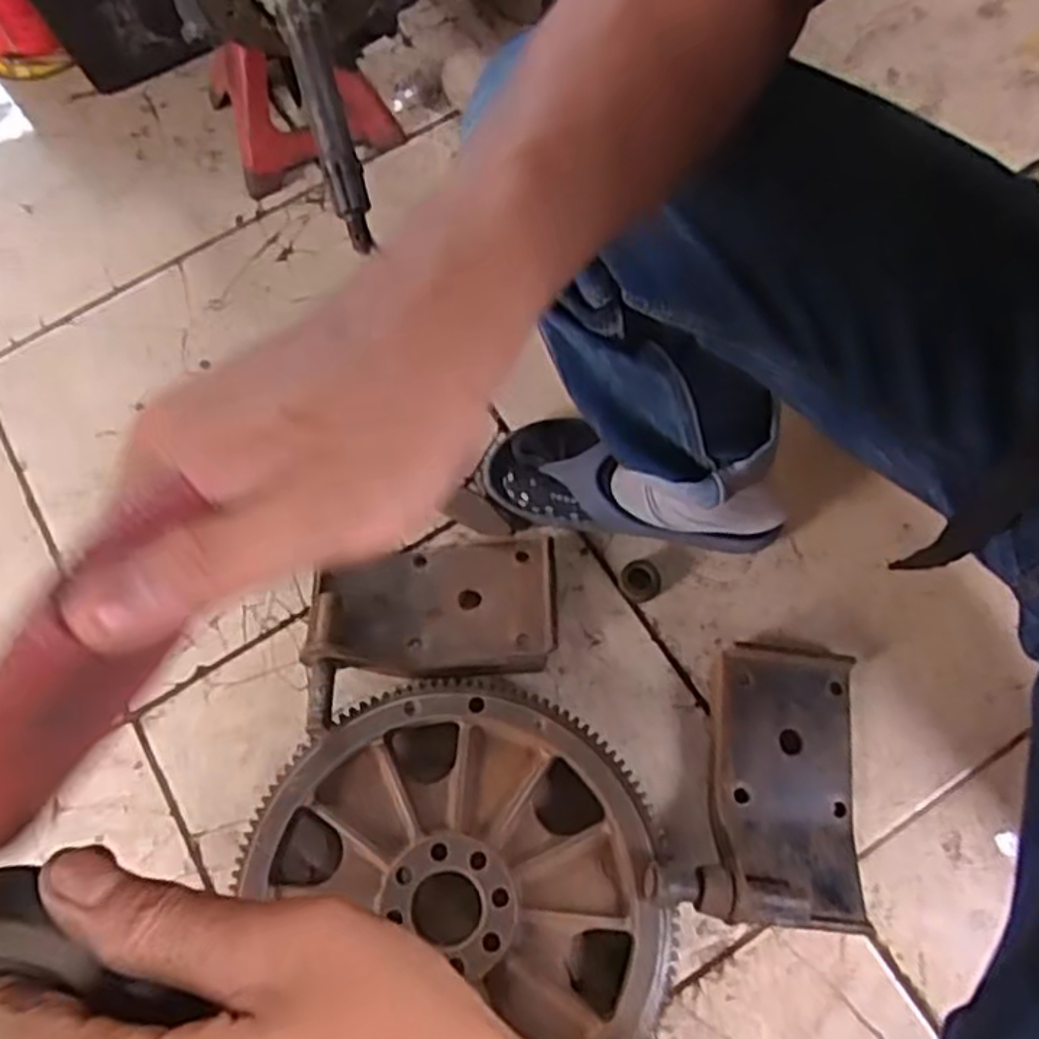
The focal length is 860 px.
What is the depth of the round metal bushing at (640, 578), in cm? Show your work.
Edge pixels: (640, 559), (640, 603)
Actual size ~ 3.8 cm
Size in pixels = 603 - 559 = 44 px
Distance = focal length * actual size / size in pixels = 860 * 3.8 / 44 = 74.3 cm
